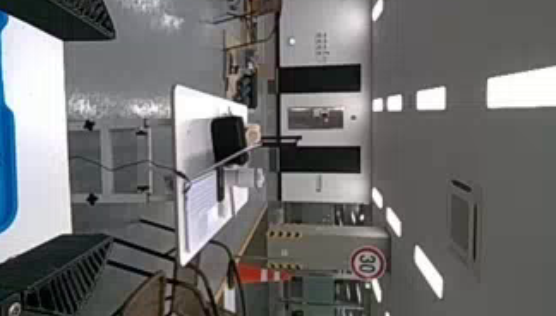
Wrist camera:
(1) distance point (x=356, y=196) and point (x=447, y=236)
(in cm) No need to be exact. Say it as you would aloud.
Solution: four hundred sixty-one centimetres
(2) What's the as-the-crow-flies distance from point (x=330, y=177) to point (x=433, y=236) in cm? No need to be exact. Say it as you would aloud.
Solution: four hundred twenty centimetres
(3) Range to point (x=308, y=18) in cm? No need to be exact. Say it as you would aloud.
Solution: nine hundred thirty-one centimetres
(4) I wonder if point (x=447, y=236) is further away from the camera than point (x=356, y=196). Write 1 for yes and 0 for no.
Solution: 0
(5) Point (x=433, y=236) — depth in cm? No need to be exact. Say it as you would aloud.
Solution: five hundred twenty-nine centimetres
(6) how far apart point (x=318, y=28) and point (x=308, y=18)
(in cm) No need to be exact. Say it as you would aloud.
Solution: thirty-seven centimetres
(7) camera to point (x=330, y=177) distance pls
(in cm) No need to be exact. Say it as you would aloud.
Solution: nine hundred thirty-six centimetres
